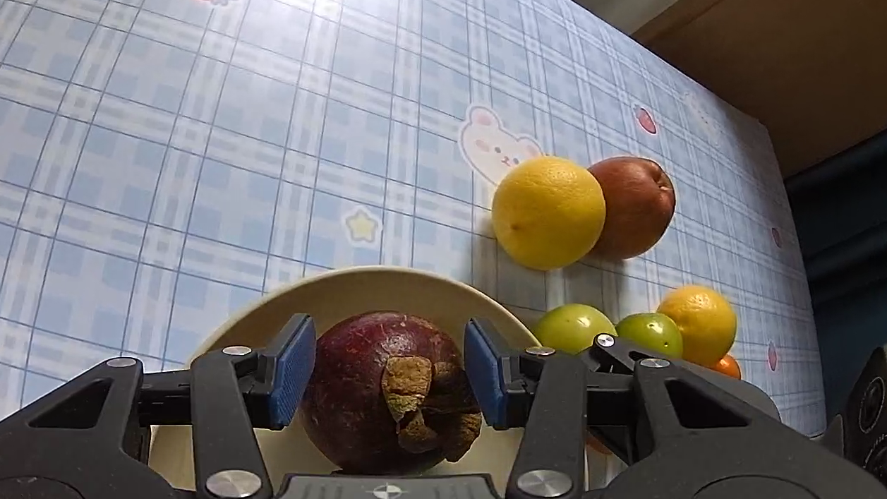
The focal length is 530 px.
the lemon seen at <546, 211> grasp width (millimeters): 56
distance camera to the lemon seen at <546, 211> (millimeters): 231
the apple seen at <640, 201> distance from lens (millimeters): 265
